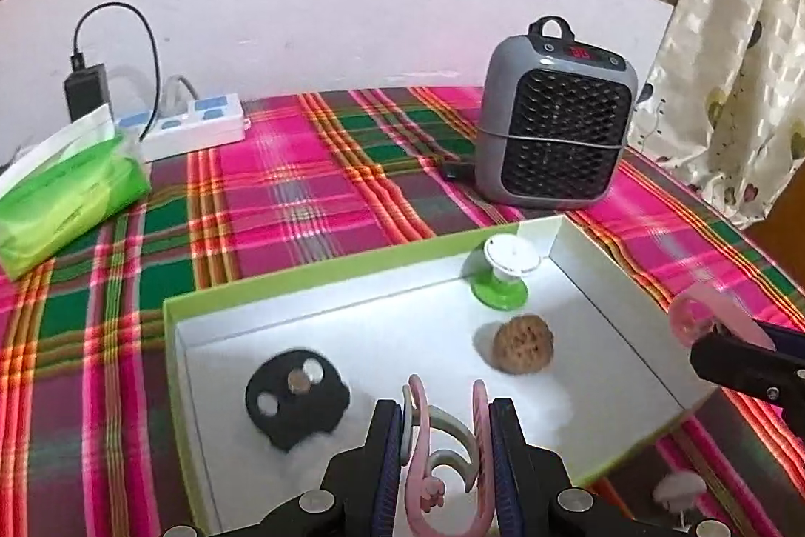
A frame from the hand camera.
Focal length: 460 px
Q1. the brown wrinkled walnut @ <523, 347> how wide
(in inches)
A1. 1.2

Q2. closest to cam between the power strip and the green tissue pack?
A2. green tissue pack

